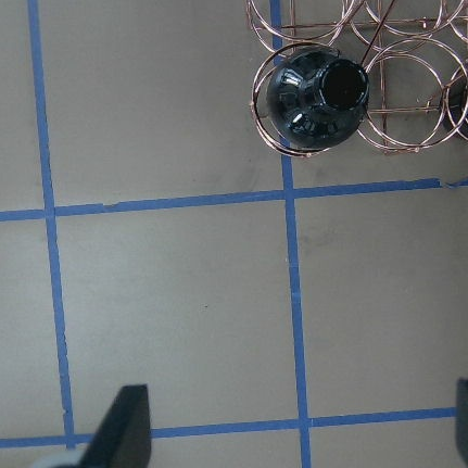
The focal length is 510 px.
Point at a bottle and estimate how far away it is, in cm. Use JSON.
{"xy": [316, 88], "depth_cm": 26.3}
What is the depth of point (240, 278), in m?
0.520
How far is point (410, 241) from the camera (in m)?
0.517
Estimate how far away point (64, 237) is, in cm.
51.8
